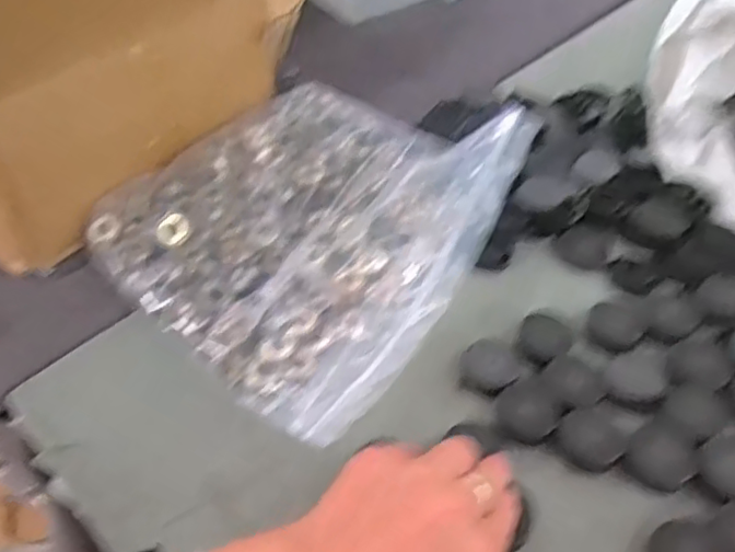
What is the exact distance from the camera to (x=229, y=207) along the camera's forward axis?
0.46m

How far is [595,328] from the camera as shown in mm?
417

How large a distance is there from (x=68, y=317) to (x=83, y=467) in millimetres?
105

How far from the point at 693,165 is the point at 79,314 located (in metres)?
0.44

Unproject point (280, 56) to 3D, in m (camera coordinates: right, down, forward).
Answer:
(-0.070, -0.175, 0.542)

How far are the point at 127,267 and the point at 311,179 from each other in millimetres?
140

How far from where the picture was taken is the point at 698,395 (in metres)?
0.38

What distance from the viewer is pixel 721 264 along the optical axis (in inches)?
17.70

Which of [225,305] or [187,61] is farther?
[187,61]

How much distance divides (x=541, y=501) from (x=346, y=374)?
12.0 centimetres

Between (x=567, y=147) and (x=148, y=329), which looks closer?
(x=148, y=329)

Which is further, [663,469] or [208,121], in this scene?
[208,121]

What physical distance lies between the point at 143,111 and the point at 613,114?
36.6 cm

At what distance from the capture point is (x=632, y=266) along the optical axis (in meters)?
0.45

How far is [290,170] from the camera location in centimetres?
48.1

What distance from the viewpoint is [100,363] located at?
16.03 inches

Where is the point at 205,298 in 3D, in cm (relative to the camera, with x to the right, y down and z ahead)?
(-10.0, 1.4, 41.3)

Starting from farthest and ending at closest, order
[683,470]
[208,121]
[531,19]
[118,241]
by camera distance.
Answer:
[531,19]
[208,121]
[118,241]
[683,470]

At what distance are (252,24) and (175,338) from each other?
0.791 feet

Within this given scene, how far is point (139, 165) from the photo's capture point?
46.8cm

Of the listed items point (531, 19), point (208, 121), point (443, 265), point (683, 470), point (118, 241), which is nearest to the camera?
point (683, 470)

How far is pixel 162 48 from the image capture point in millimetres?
443

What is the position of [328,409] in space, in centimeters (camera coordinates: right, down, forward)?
(-2.1, 7.1, 36.1)
